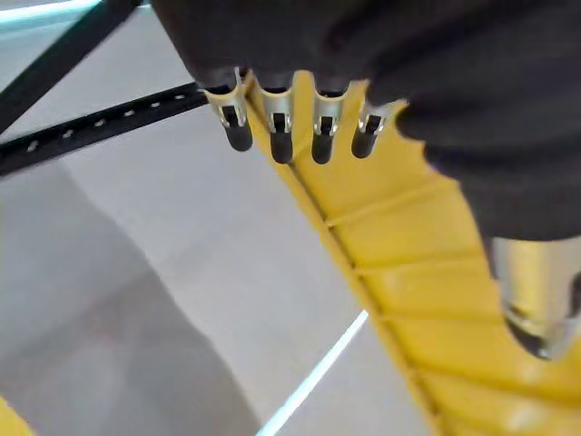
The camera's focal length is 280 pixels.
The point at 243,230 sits 79.9 centimeters from the camera.
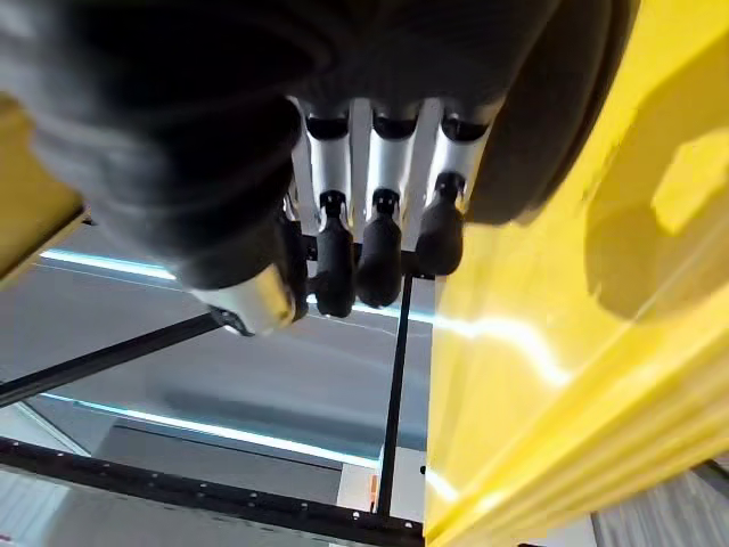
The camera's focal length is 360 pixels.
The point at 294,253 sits 9.0 centimeters from the camera.
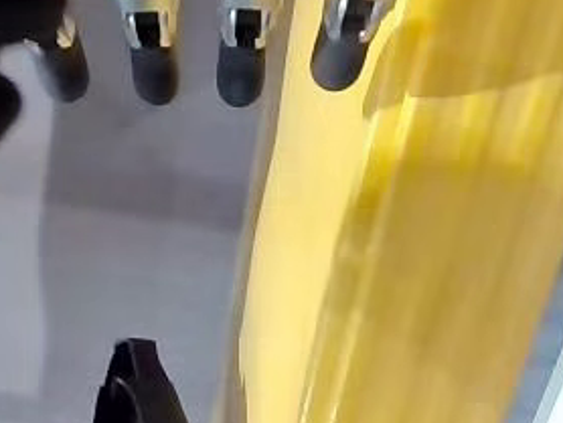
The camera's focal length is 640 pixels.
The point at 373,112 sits 18.2 centimeters from the camera.
